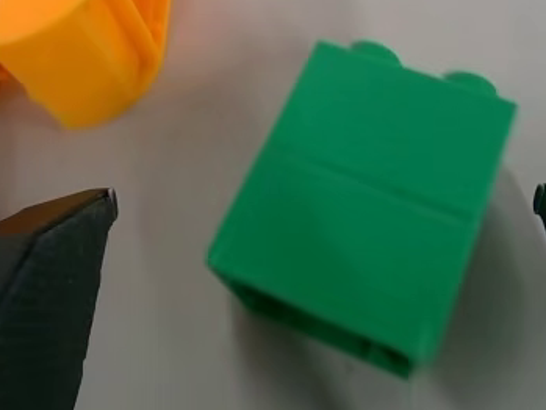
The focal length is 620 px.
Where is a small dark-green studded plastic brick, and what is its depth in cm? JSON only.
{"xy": [362, 207], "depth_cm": 8.5}
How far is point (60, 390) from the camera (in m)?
0.074
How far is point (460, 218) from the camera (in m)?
0.084
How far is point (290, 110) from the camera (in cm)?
9.2
